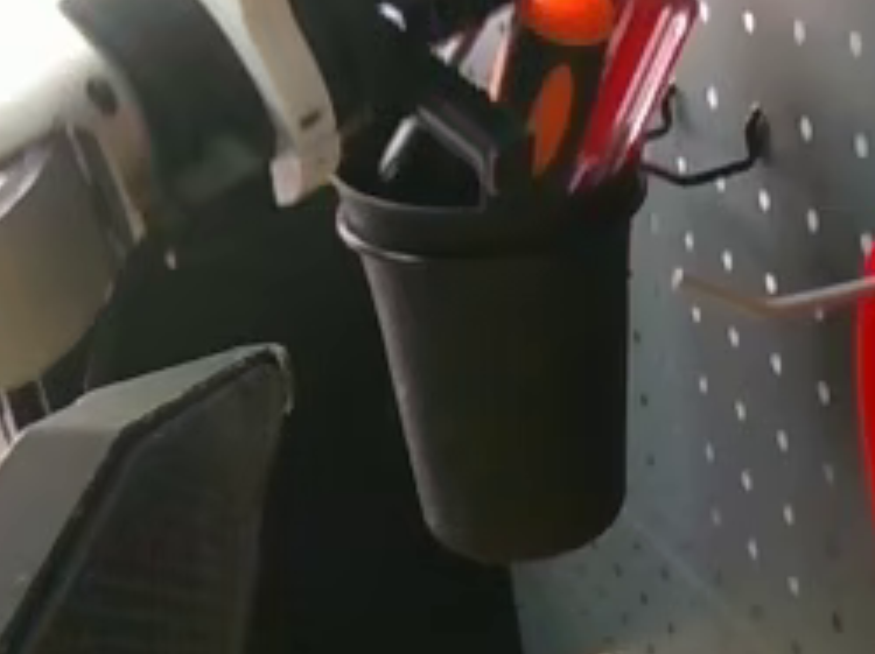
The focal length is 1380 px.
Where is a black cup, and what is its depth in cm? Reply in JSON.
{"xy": [502, 302], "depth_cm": 33.4}
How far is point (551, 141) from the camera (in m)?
0.313
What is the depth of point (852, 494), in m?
0.353
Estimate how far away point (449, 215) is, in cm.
31.9
